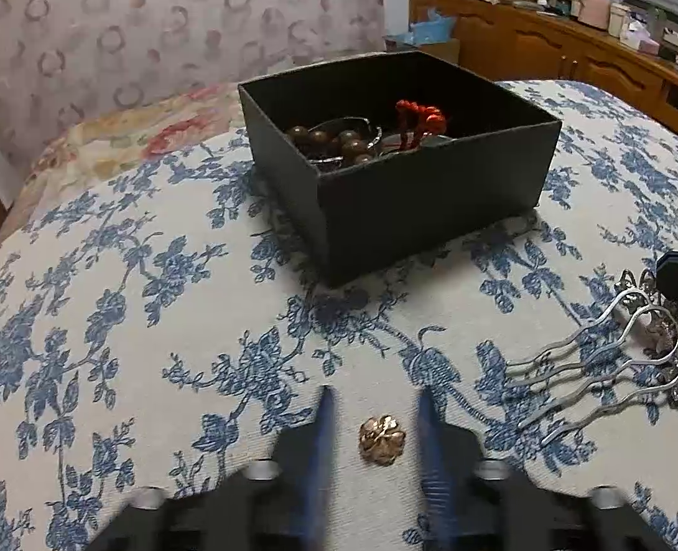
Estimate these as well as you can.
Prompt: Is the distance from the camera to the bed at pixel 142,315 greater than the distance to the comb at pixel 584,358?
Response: Yes.

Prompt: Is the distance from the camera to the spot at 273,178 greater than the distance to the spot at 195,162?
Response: No.

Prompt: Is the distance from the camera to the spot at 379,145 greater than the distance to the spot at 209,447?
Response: Yes.

